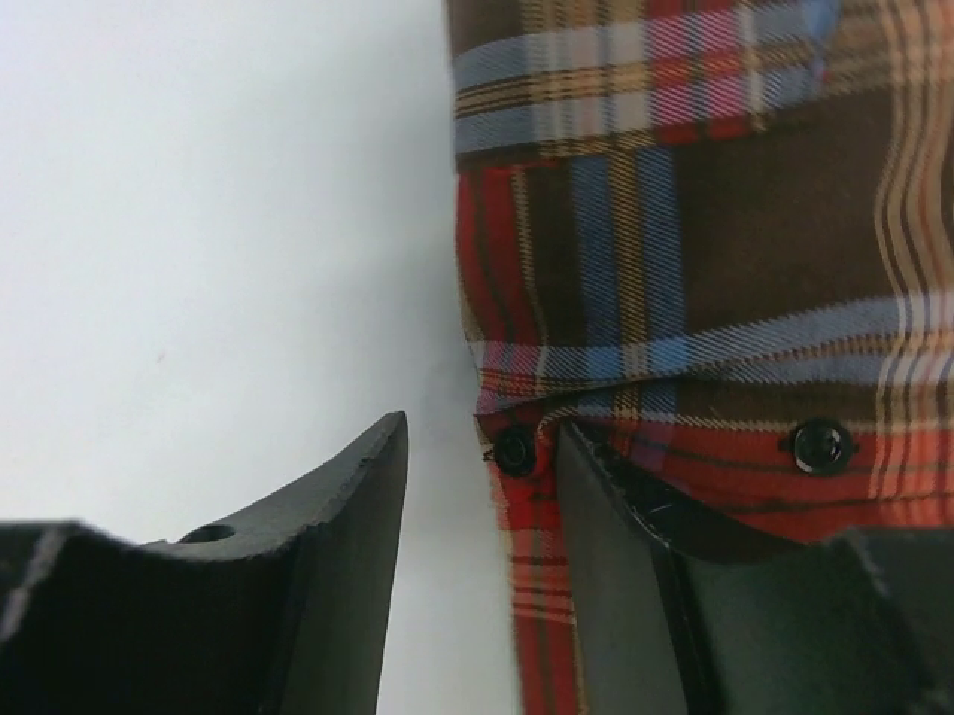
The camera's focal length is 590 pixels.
The dark button at [515, 453] measures 0.01 m across.
Measured point to point, the dark button at [515, 453] and the plaid cloth at [707, 189] are 0.07 m apart.
The plaid cloth at [707, 189] is at a depth of 0.13 m.
